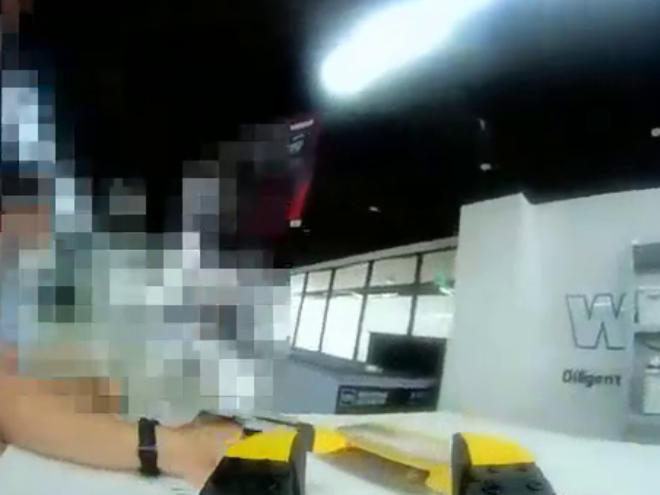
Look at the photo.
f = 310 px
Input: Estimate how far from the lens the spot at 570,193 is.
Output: 231.8 cm
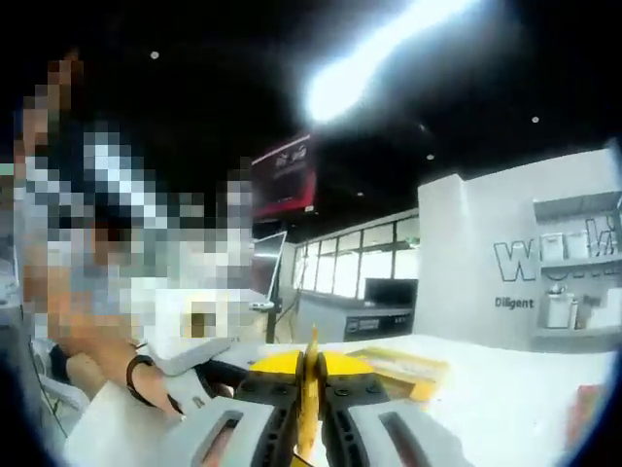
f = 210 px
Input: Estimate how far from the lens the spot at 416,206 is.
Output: 318.1 cm
